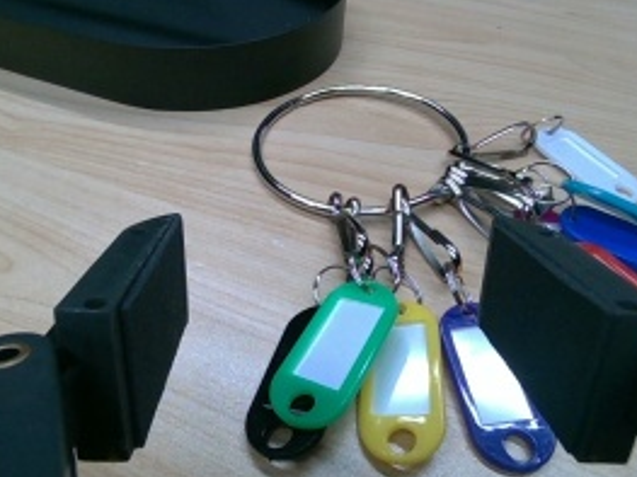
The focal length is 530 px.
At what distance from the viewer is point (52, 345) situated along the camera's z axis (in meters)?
0.067

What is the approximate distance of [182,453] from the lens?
0.128 meters

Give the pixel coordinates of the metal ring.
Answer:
(359, 151)

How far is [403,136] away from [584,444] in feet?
0.536

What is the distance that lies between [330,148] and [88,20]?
171mm

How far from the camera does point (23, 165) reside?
198 mm

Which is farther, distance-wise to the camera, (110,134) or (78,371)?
(110,134)

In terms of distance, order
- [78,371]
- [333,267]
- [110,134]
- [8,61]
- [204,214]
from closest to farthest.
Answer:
1. [78,371]
2. [333,267]
3. [204,214]
4. [110,134]
5. [8,61]

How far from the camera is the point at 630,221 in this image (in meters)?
0.185

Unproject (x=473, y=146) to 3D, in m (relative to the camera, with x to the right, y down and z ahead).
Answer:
(0.061, -0.036, 0.211)

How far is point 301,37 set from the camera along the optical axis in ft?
0.751

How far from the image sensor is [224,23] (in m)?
0.286

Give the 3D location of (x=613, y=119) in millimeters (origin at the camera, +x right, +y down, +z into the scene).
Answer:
(133, -54, 243)

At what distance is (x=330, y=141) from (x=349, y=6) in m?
0.137

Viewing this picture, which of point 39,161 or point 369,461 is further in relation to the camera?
point 39,161

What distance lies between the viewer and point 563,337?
0.080 m

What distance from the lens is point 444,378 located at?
0.147 meters

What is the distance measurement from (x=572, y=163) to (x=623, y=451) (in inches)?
6.16
